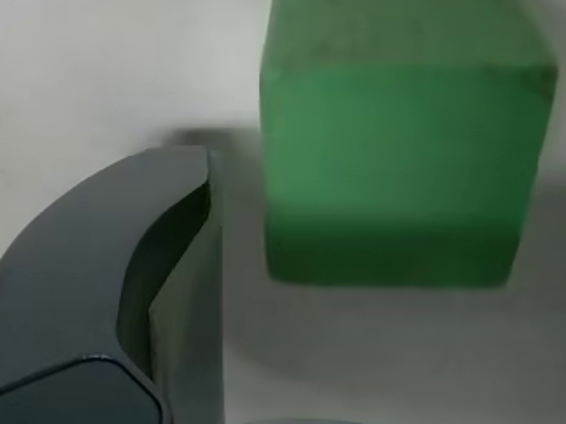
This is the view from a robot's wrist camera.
### What's the depth to the spot at <326, 370>? Roughly is fine.
Approx. 18 centimetres

### How far off is the spot at <65, 286> from whoever took this picture? Roughly is fine.
Approx. 8 centimetres

### is the spot at <367, 253> behind the spot at <291, 342> depth-wise
No

### How far into the scene is the spot at <437, 86>, counting from the camera? Roughly is fine.
Approx. 9 centimetres

